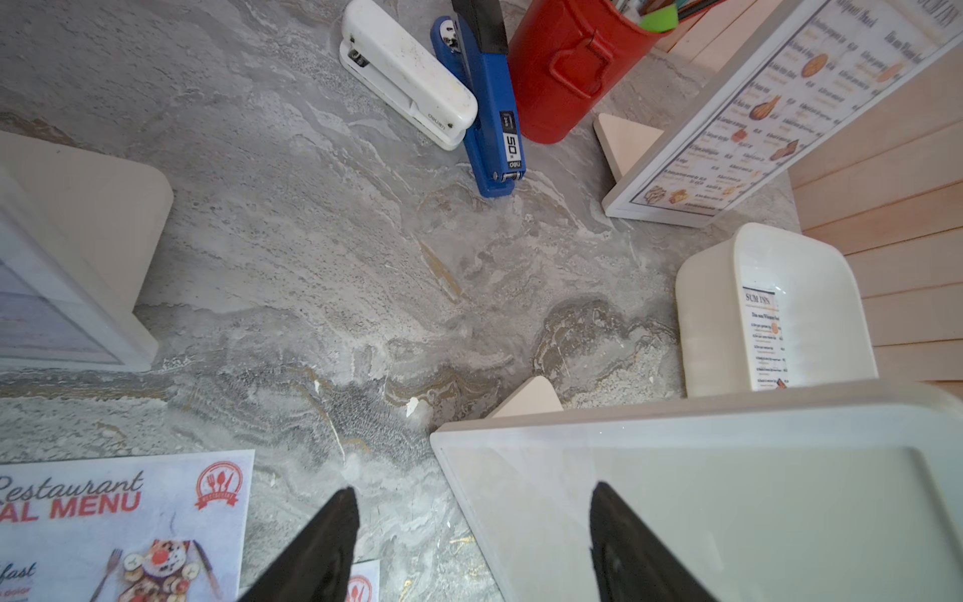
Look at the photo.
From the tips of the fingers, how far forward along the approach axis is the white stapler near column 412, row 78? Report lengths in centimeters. 21.0 centimeters
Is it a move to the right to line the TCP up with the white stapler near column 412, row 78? No
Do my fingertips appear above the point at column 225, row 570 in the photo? Yes
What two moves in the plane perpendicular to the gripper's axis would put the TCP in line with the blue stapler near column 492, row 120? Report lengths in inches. 0.6 inches to the right, 3.6 inches up
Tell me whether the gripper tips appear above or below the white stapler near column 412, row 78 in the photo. Below
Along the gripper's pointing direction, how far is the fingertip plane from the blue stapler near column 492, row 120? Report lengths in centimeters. 21.8 centimeters
